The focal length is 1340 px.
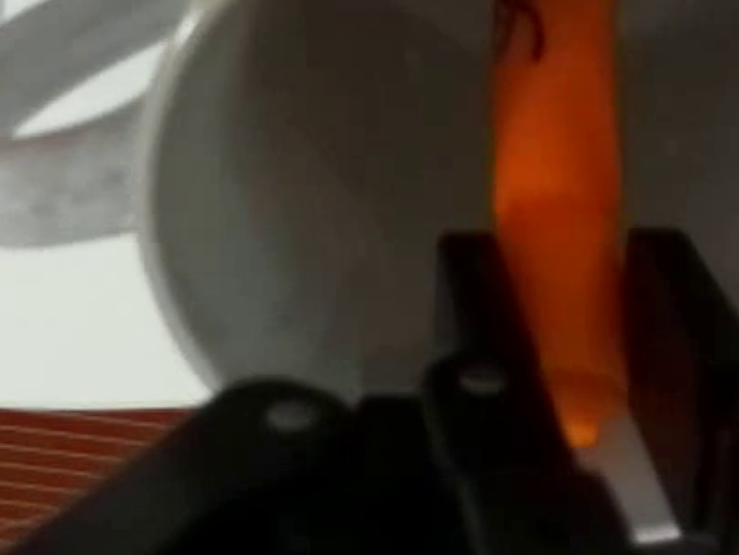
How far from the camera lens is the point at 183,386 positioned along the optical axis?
1.060 ft

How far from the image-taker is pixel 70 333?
1.035ft

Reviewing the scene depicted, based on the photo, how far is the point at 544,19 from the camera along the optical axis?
0.18 meters

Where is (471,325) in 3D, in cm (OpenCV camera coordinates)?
(1.1, 0.5, 14.2)

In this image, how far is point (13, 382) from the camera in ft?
1.07

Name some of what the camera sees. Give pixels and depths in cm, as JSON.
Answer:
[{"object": "orange-red marker", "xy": [555, 115], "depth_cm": 16.9}]

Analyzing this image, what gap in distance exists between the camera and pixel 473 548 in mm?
98

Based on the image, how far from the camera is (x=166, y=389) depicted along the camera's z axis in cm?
32.5

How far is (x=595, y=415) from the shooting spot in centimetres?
15.3

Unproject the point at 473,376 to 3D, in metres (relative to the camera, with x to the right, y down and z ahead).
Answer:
(0.010, 0.009, 0.129)

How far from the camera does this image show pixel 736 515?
0.13 meters
